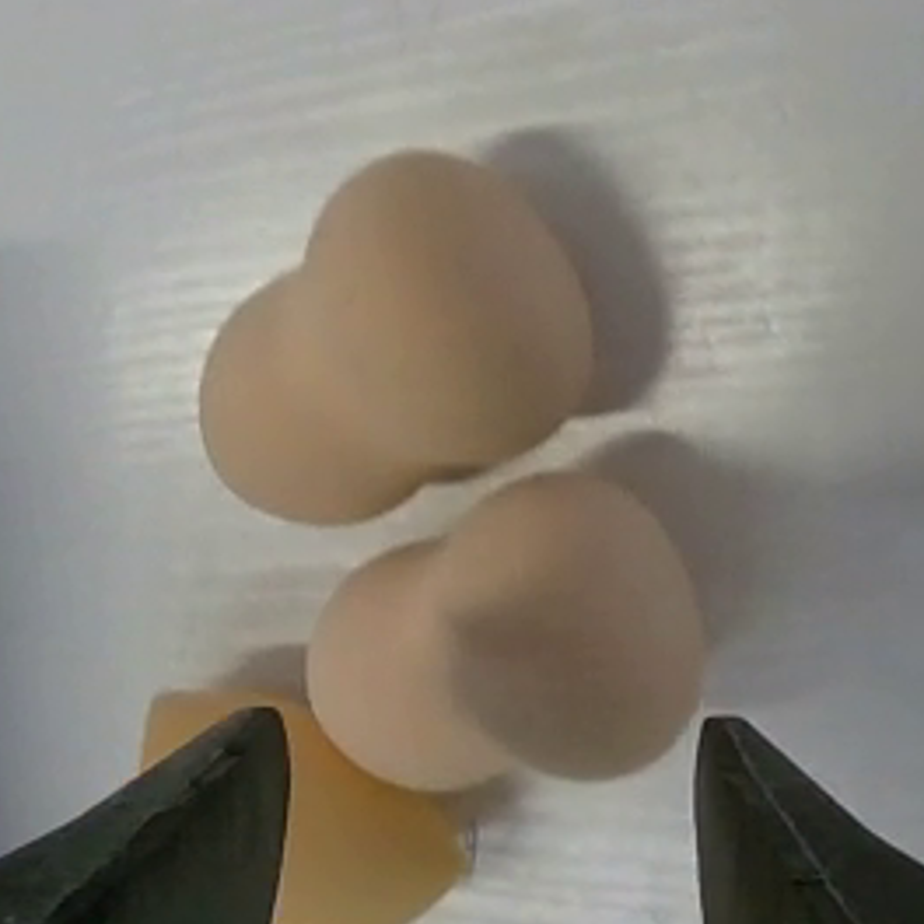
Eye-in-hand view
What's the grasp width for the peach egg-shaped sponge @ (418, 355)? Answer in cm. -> 3.2 centimetres.
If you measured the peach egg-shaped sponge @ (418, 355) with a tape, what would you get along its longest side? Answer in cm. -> 5.2 centimetres.
